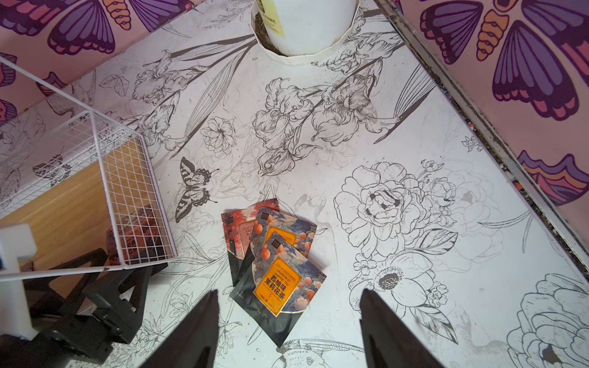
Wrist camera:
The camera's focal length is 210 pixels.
(1) The spot at pixel [313, 65] — depth?
Solution: about 0.323 meters
(2) Depth-wise, the spot at pixel [132, 198] or the spot at pixel [386, 351]: which comes first?
Solution: the spot at pixel [386, 351]
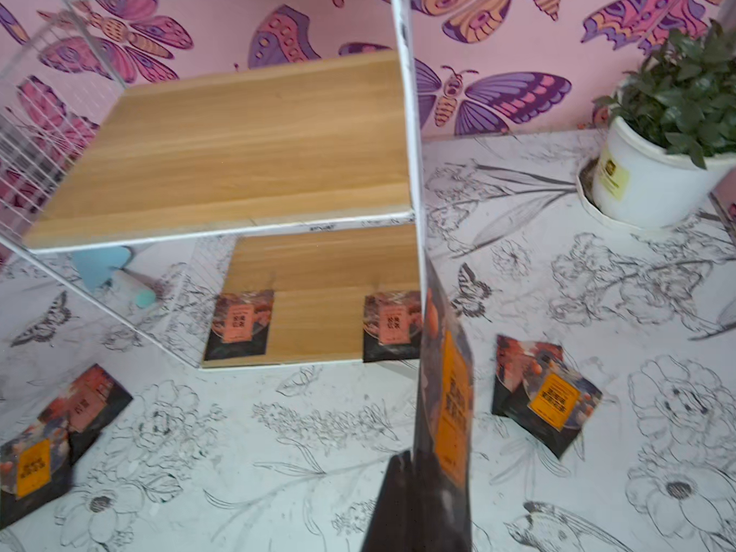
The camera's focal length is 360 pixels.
(3) The spot at pixel [570, 285] — depth?
Solution: about 0.454 meters
(4) Depth-wise, the spot at pixel [149, 27] or the spot at pixel [238, 418]: which comes first?
Solution: the spot at pixel [238, 418]
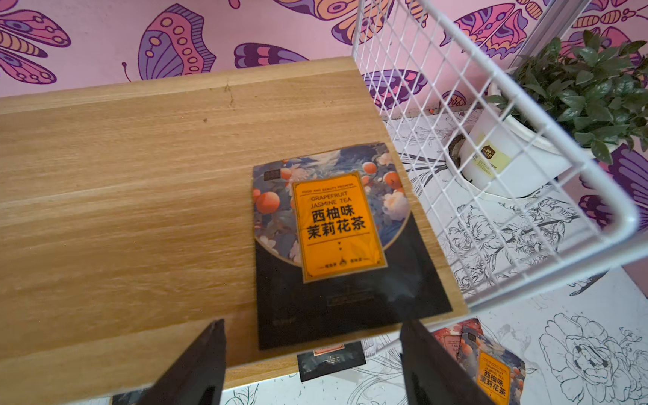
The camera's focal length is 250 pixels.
(5) The spot at pixel [453, 389] — depth?
Solution: about 0.067 meters
(6) Depth-wise, the spot at pixel [238, 354] or the spot at pixel [560, 361]: which comes first?
Solution: the spot at pixel [238, 354]
